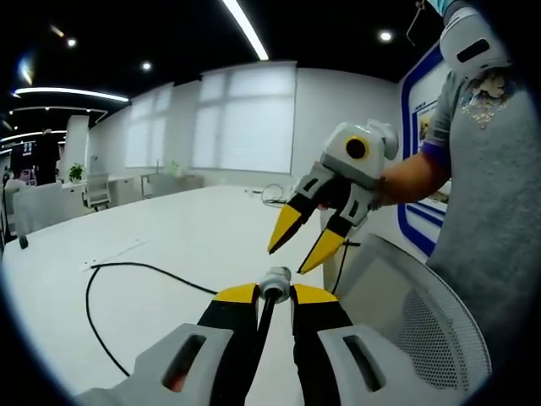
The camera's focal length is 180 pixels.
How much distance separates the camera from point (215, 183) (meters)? ~2.77m
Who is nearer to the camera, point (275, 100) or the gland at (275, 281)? The gland at (275, 281)
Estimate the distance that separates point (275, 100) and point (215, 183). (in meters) ~1.60m
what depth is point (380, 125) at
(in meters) ~0.18m
